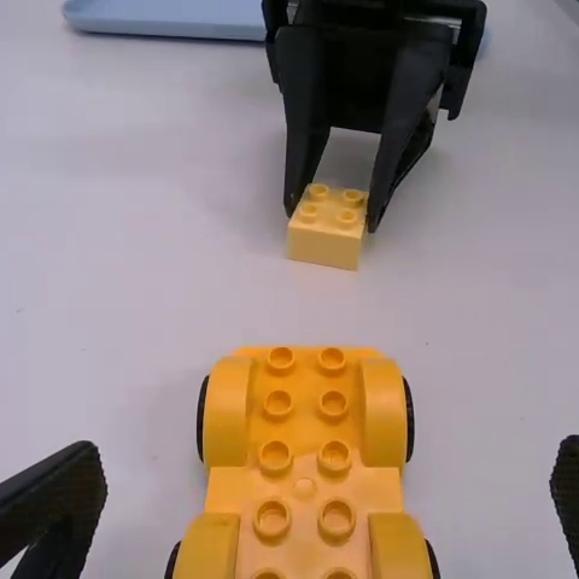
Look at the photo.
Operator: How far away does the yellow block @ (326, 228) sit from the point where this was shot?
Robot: About 20.1 cm from the camera.
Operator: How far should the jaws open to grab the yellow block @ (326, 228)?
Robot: Around 3.2 cm, I'd say.
